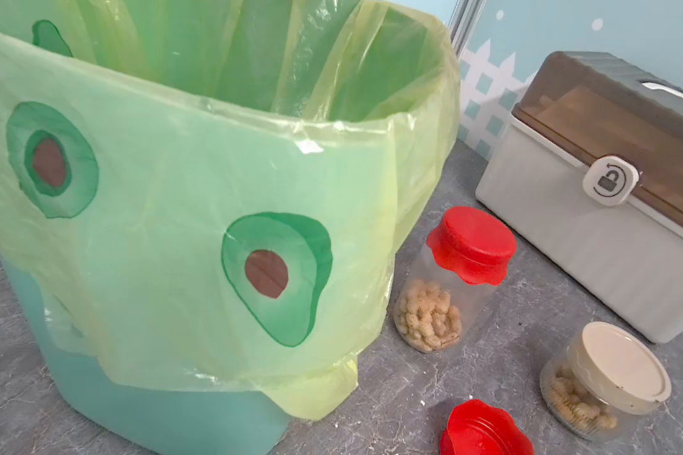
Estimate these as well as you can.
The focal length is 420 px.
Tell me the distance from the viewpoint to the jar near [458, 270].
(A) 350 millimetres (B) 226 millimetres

A

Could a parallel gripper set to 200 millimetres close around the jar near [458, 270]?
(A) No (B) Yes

B

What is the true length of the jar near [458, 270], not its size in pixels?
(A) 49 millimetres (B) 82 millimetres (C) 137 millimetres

C

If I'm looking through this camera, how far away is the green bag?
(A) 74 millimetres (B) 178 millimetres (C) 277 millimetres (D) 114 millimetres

D

